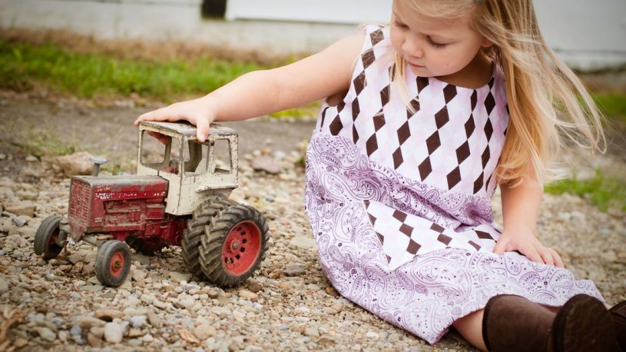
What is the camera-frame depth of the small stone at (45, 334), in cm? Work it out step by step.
Opposite edges: (36, 330), (56, 335)
Real span across the line of sight ≈ 2.1 cm
Apparent span = √((56 − 36)² + (335 − 330)²) = 21 px
Focal length ≈ 1210 px
Distance = focal length × real span / apparent span = 1210 × 2.1 / 21 = 121.0 cm
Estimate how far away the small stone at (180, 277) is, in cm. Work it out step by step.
Opposite edges: (168, 273), (190, 278)
Real span across the line of sight ≈ 2.7 cm
Apparent span = √((190 − 168)² + (278 − 273)²) = 23 px
Distance = focal length × real span / apparent span = 1210 × 2.7 / 23 = 142.0 cm
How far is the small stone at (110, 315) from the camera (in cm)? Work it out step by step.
Opposite edges: (94, 314), (123, 315)
Real span across the line of sight ≈ 3.1 cm
Apparent span = √((123 − 94)² + (315 − 314)²) = 29 px
Distance = focal length × real span / apparent span = 1210 × 3.1 / 29 = 129.3 cm
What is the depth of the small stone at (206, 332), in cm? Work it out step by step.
Opposite edges: (193, 332), (216, 332)
Real span across the line of sight ≈ 2.5 cm
Apparent span = 216 − 193 = 23 px
Distance = focal length × real span / apparent span = 1210 × 2.5 / 23 = 131.5 cm
